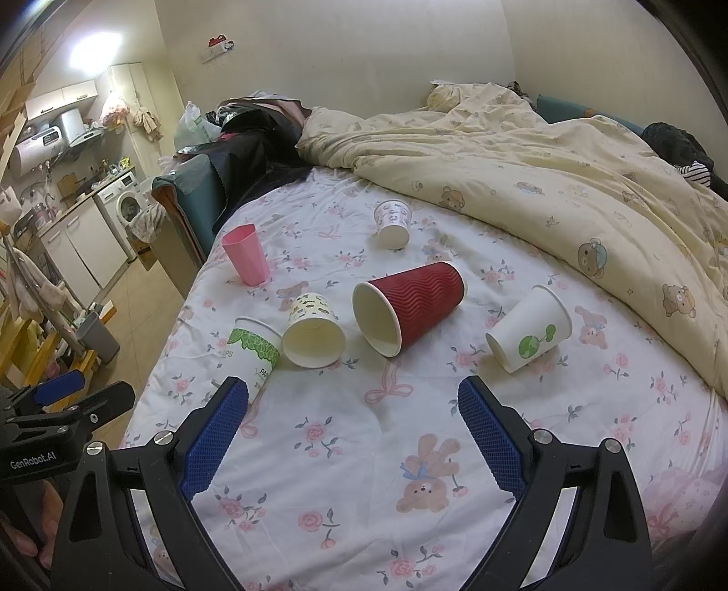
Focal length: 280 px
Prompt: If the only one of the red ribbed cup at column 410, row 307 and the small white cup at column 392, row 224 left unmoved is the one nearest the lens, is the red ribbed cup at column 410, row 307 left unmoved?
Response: Yes.

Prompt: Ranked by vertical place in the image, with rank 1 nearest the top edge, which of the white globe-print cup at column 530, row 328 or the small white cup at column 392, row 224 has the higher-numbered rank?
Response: The white globe-print cup.

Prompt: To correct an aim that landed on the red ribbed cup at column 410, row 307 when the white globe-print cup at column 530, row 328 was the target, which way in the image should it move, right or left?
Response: Right.

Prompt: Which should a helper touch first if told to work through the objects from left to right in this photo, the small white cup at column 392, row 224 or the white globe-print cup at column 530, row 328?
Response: The small white cup.

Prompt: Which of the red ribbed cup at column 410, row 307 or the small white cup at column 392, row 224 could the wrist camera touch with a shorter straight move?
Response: The red ribbed cup.

